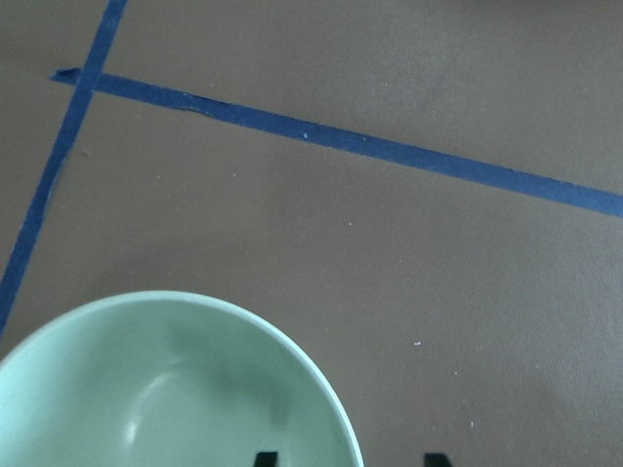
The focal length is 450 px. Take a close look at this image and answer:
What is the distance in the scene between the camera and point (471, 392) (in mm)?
191

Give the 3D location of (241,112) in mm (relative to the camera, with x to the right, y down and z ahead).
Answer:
(-34, -58, 217)

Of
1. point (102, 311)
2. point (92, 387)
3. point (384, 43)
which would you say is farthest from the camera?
point (384, 43)

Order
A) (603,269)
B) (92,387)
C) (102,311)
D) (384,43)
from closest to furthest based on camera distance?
(102,311) → (92,387) → (603,269) → (384,43)

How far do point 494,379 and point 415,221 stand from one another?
7.6cm

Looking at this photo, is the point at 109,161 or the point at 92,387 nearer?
the point at 92,387

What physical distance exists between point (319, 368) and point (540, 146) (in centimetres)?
14.3

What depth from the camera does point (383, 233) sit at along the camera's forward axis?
0.204 m

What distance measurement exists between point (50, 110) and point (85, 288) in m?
0.091

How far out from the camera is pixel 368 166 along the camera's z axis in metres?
0.210

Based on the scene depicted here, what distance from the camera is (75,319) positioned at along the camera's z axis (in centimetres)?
15.0

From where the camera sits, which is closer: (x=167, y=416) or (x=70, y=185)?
(x=167, y=416)

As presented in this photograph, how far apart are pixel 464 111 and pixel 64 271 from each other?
20.0 centimetres

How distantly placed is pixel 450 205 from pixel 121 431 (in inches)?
6.72

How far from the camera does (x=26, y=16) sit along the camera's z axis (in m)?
0.231

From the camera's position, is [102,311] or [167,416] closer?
[102,311]

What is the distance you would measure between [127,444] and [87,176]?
0.122 metres

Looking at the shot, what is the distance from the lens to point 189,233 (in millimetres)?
207

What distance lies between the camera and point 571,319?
0.194m

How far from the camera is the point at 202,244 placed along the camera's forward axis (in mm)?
206

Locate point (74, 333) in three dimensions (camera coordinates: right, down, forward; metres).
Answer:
(-0.082, 0.035, 0.154)

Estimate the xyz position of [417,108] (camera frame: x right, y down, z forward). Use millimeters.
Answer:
(50, -59, 214)

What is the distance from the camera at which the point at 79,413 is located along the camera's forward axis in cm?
17.3
